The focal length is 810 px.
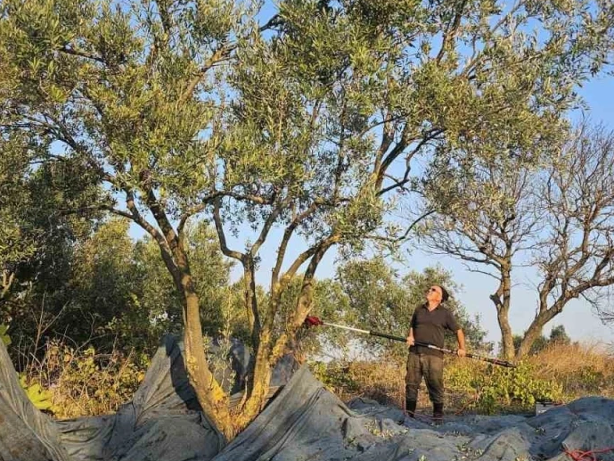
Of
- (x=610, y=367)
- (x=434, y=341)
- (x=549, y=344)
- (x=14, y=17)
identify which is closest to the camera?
(x=14, y=17)

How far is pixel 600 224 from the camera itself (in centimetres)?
1949

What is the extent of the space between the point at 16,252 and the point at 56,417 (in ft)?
9.81

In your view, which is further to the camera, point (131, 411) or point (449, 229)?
point (449, 229)

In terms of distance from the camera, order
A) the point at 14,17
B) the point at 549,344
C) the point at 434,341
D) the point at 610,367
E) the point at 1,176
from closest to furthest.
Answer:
1. the point at 14,17
2. the point at 1,176
3. the point at 434,341
4. the point at 610,367
5. the point at 549,344

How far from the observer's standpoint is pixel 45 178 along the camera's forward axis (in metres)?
10.0

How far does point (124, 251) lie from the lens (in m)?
17.7

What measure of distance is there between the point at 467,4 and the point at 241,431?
568cm

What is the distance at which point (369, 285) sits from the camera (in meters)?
22.2

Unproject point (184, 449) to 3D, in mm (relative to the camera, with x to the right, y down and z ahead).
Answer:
(-1401, 2521, 9367)

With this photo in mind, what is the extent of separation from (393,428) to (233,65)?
464cm

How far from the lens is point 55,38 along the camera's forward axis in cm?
825

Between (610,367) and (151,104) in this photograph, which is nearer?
(151,104)

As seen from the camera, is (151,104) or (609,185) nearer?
(151,104)

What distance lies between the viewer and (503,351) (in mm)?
20509

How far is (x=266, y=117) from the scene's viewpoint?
8957 mm

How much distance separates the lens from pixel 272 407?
9098 mm

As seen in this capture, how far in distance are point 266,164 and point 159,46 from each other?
2.13 m

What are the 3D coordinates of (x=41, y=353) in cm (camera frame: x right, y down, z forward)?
(-475, 220, 1464)

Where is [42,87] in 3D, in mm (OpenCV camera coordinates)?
(-2781, -1501, 8567)

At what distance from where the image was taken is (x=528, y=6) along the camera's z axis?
990 centimetres

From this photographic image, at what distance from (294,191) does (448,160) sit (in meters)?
2.23

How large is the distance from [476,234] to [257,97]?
469 inches
